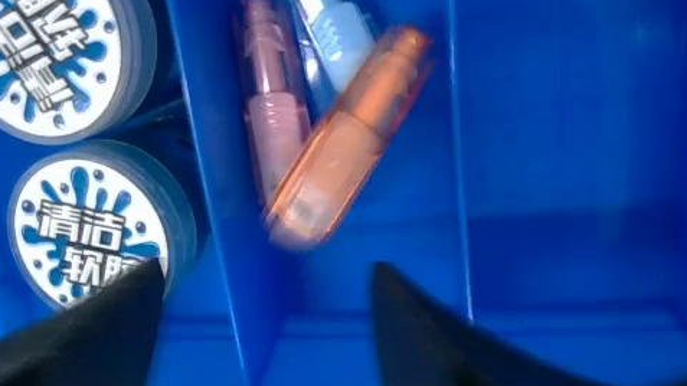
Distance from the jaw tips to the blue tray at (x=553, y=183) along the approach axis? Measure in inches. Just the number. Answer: 2.6
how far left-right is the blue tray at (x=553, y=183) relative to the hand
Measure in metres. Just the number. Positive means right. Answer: 0.109
